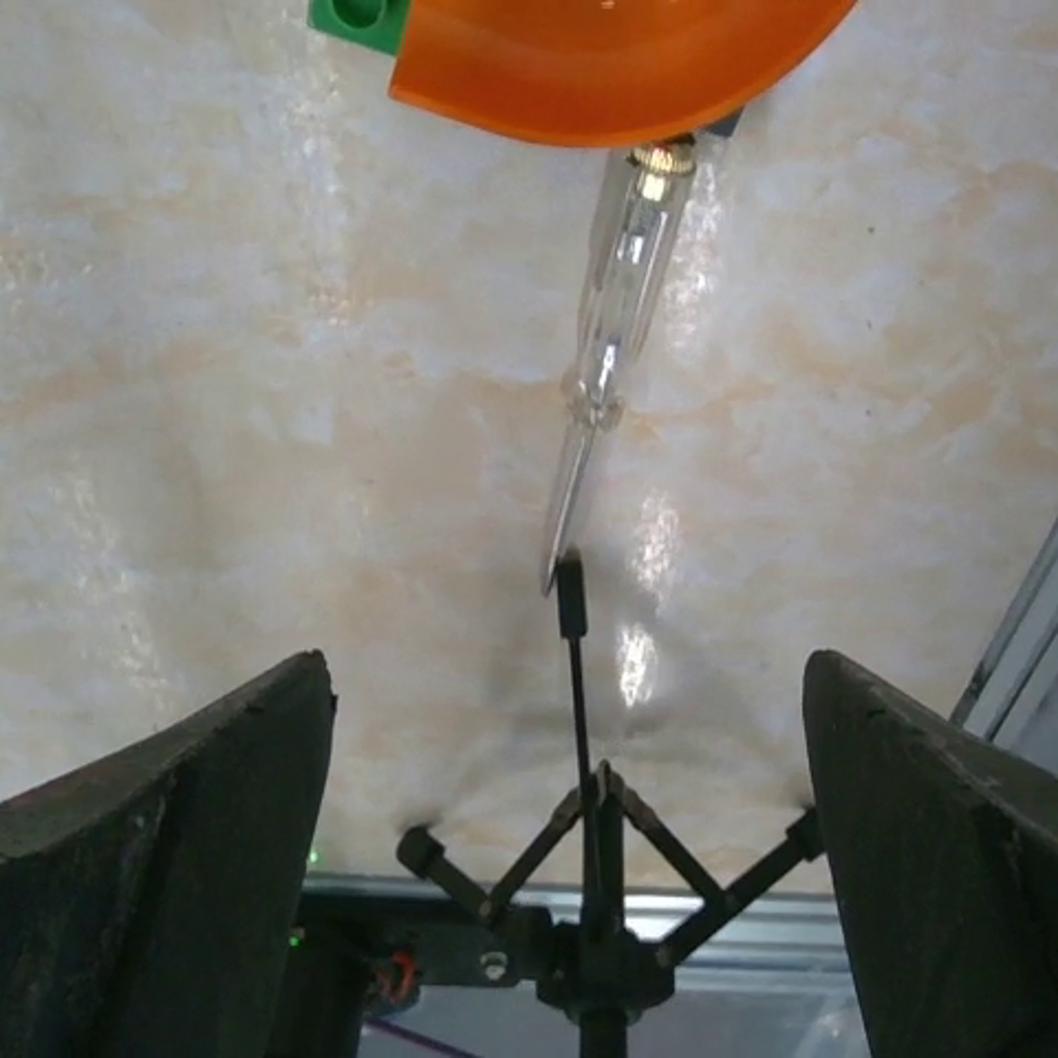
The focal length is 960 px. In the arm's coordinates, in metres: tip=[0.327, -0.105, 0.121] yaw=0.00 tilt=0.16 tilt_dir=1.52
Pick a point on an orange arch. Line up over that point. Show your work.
Orange arch: at (554, 71)
Going straight down, the gripper lands at: (569, 330)
Error right in the picture ≈ -0.001 m
Error up in the picture ≈ 0.071 m
Picture right, in the arm's axes = (cos(yaw), sin(yaw)) = (cos(0.00), sin(0.00)) = (1.000, 0.000)
Picture up, in the arm's axes = (-sin(yaw), cos(yaw)) = (0.000, 1.000)
Move = error right · picture right + error up · picture up = -0.001 · (1.000, 0.000) + 0.071 · (0.000, 1.000) = (-0.001, 0.071) m
Target = tip + move = (0.327, -0.105) + (-0.001, 0.071) = (0.326, -0.034) m
Distance to move = √((-0.001)² + 0.071²) = 0.071 m
Lined up before moving (within 0.02 m)? 0.071 ≥ 0.02, so no
